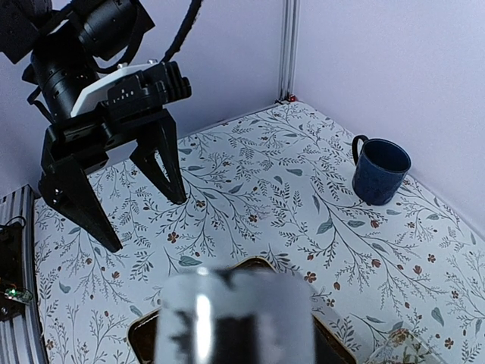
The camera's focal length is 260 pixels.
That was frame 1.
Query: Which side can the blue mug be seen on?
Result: right
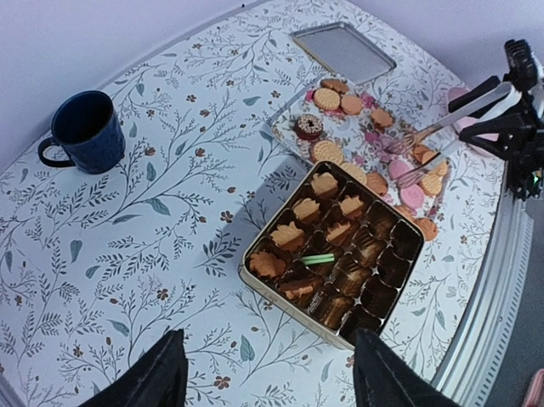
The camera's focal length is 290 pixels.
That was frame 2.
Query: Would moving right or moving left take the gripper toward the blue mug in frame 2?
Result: left
